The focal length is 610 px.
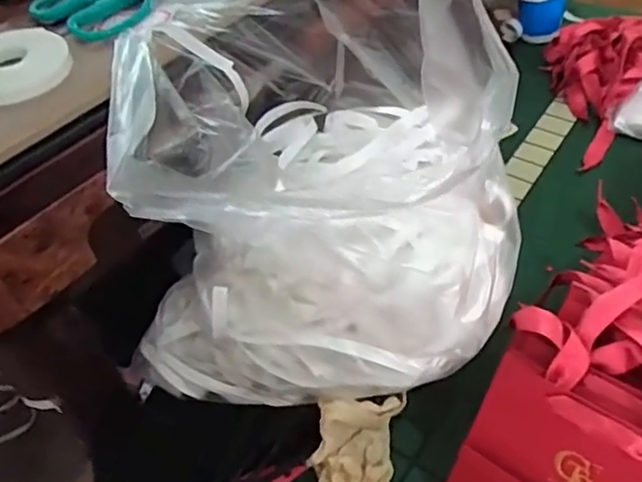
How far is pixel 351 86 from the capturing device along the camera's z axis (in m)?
0.486

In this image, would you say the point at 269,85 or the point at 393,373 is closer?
the point at 393,373

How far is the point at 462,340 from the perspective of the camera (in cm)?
40.4

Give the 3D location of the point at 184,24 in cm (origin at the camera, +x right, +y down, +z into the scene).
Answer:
(-9.7, -15.5, 44.2)

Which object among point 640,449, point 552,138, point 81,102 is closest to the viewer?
point 640,449

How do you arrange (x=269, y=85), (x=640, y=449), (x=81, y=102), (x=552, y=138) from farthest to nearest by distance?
(x=552, y=138) → (x=269, y=85) → (x=81, y=102) → (x=640, y=449)

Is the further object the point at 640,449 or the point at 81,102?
the point at 81,102

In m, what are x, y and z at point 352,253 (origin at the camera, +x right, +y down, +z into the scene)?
(0.020, 0.008, 0.382)

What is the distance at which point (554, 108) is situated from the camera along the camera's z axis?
0.735 m

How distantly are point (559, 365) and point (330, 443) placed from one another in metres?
0.174

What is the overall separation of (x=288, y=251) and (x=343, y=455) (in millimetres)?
186

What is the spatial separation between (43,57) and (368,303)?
0.872ft

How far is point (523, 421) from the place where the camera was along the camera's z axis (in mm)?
403

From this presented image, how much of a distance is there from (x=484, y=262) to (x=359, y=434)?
6.91 inches

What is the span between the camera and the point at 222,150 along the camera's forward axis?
0.395 m

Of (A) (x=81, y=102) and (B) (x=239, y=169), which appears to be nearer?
(B) (x=239, y=169)

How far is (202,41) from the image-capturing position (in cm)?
44.0

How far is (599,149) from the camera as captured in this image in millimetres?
678

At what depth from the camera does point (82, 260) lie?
0.443 meters

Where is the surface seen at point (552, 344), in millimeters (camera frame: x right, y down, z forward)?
(153, 68, 398)

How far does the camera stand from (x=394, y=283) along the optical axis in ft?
1.316

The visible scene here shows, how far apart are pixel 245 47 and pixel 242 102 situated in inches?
1.76

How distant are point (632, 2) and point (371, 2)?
1.050 m
